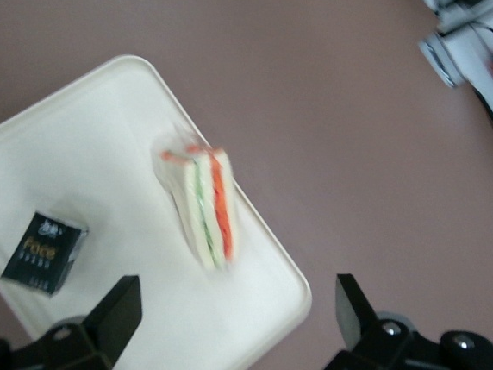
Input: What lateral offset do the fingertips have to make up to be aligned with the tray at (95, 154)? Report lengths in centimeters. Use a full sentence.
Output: Compared with the fingertips, the tray at (95, 154) sits off to the side by 18.3 cm to the left.
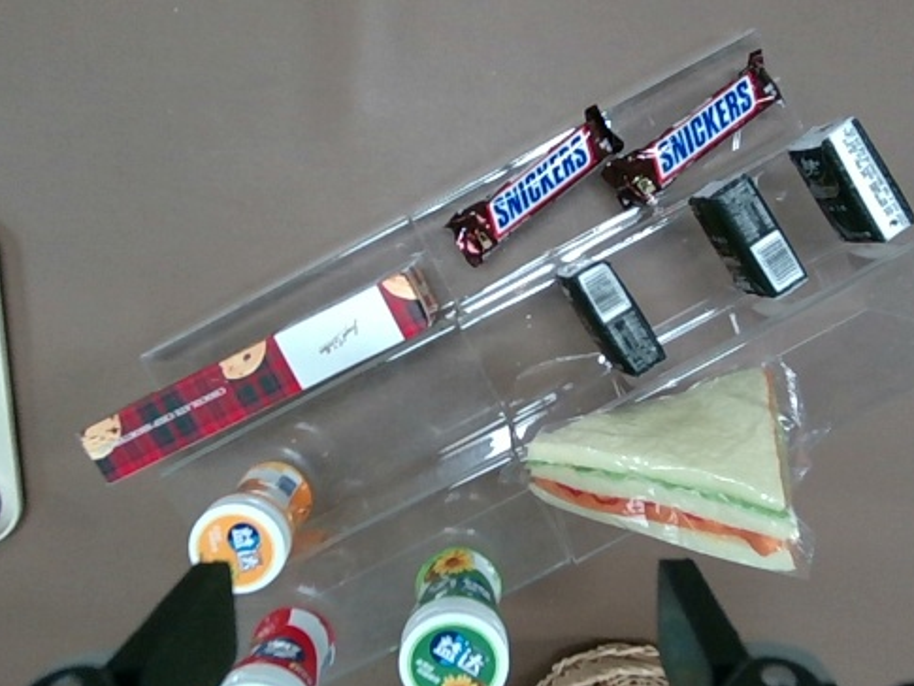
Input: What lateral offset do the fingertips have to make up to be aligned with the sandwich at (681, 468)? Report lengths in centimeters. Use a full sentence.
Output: Compared with the fingertips, the sandwich at (681, 468) sits off to the side by 9.7 cm to the right.
